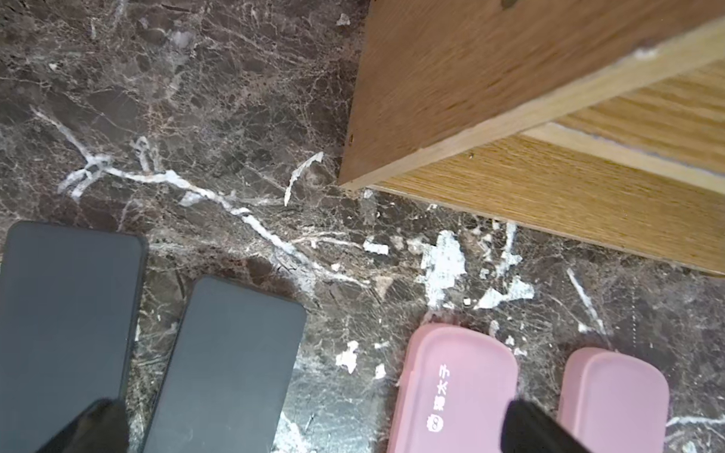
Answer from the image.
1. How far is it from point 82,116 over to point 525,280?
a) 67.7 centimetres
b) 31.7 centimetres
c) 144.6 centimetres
b) 31.7 centimetres
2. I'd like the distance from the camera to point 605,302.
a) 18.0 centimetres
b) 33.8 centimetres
b) 33.8 centimetres
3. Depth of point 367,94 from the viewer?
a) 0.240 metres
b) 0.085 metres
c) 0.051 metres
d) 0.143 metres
a) 0.240 metres
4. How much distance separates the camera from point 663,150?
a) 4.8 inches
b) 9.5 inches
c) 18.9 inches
a) 4.8 inches
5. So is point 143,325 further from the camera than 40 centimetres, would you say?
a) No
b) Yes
a) No
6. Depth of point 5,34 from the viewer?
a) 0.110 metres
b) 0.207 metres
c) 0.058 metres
b) 0.207 metres
